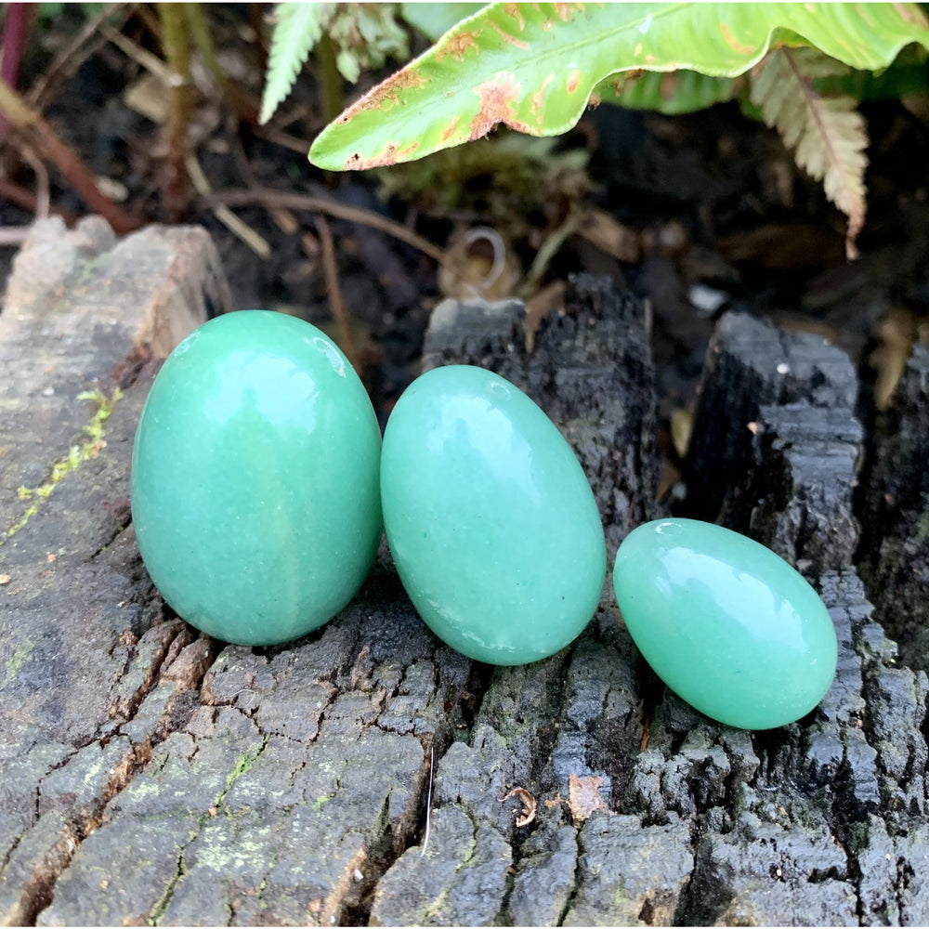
From where the camera stands, is the dried brown fern leaf near [816, 127] or the large green aventurine egg near [257, 477] closer?
The large green aventurine egg.
What distance is the thin twig near [329, 209] from the camera at?
298 millimetres.
Is the gap between the camera and the surface at [461, 92] smaller than 100 millimetres? Reply YES or NO.
NO.
Determine whether the surface at [555, 743] is located at a distance greater than 100 millimetres from the camera. Reply YES or NO.
YES.
Please compare the surface at [924, 797] and the surface at [768, 149] and say which is nearer to the camera.
The surface at [924, 797].
I need the actual distance from the thin twig near [329, 209] to the large green aventurine egg near [257, 477], not the on-screen one.
135 millimetres.
